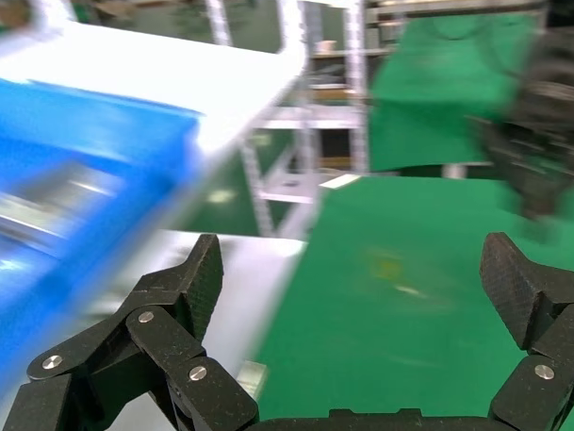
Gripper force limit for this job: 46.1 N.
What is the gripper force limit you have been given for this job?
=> The gripper force limit for this job is 46.1 N.
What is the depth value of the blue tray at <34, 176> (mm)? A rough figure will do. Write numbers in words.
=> four hundred fifty-nine millimetres
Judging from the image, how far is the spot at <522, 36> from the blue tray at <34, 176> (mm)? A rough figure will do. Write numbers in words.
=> one thousand eight hundred ninety-four millimetres
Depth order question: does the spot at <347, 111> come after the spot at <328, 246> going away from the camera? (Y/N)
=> Y
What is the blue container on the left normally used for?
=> It is normally used for holding and carrying items.
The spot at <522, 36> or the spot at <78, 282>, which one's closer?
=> the spot at <78, 282>
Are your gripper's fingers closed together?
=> No, they are apart.
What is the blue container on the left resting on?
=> The blue container is resting on a white surface.
